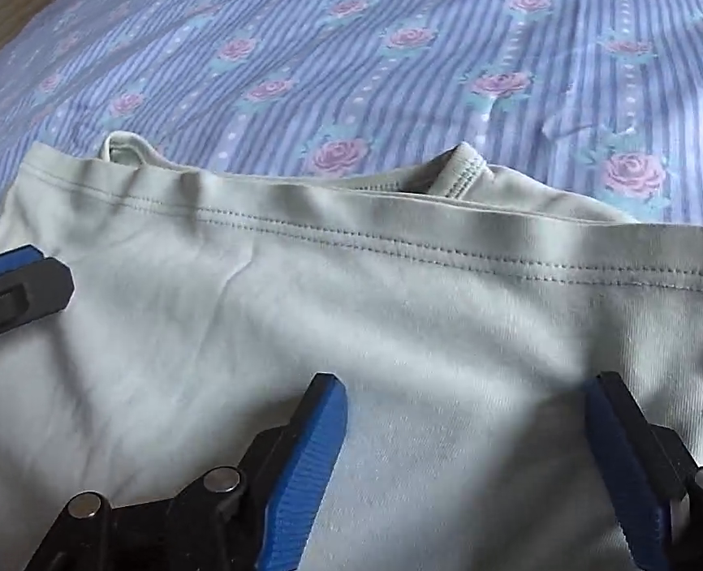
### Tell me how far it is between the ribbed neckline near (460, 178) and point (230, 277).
about 7.7 cm

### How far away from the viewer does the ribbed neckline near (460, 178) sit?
about 14.2 cm

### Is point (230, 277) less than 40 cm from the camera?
yes

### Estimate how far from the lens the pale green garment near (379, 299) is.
about 13.5 cm

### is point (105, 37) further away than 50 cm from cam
no

